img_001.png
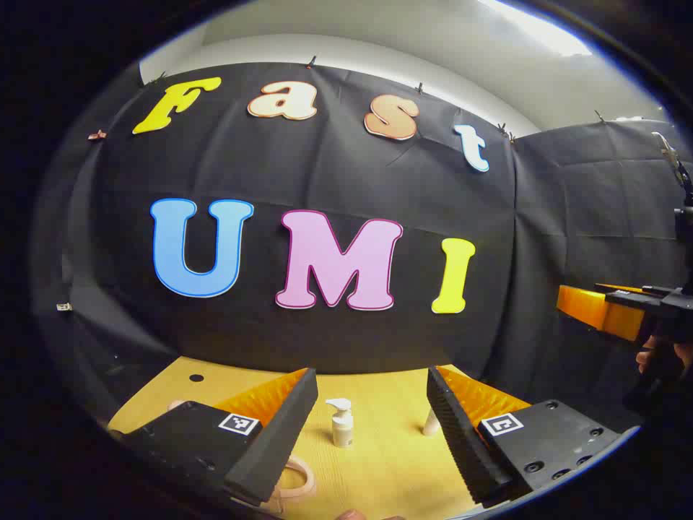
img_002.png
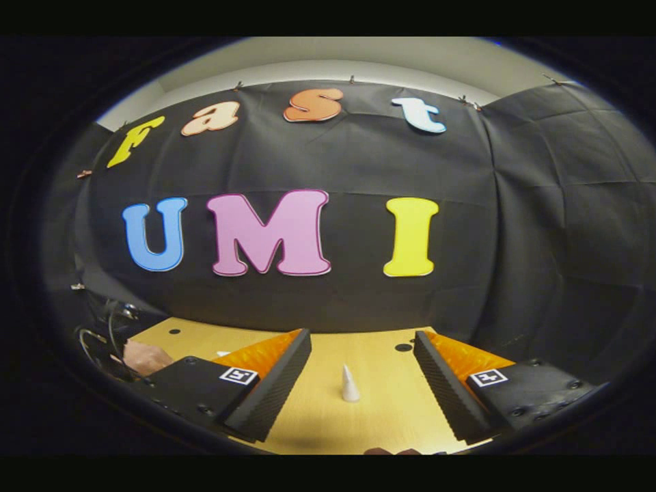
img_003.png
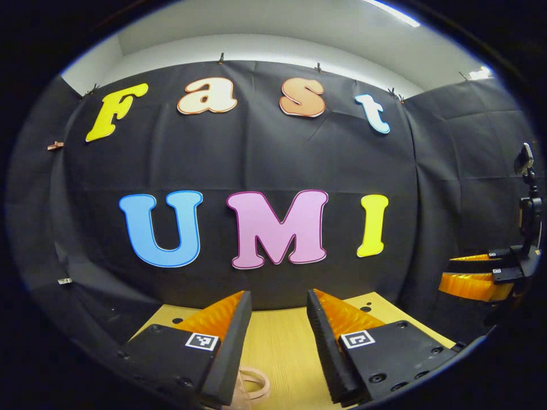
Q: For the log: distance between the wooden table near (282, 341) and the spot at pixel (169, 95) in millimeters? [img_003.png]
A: About 1226 millimeters apart.
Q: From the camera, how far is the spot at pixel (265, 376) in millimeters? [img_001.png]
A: 710 millimeters from the camera.
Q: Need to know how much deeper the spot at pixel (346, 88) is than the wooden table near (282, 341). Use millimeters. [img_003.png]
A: 193 millimeters, approximately.
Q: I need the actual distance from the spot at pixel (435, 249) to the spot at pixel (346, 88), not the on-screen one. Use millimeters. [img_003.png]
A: Best guess: 1062 millimeters.
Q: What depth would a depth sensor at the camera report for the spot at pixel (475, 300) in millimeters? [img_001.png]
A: Maybe 820 millimeters.
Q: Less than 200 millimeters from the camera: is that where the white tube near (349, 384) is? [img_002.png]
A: no
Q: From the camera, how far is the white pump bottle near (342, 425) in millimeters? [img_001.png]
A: Depth: 367 millimeters.
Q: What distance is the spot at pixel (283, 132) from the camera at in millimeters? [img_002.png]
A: Estimated at 536 millimeters.
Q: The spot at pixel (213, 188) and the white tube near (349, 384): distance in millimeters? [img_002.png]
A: Straight line: 720 millimeters.
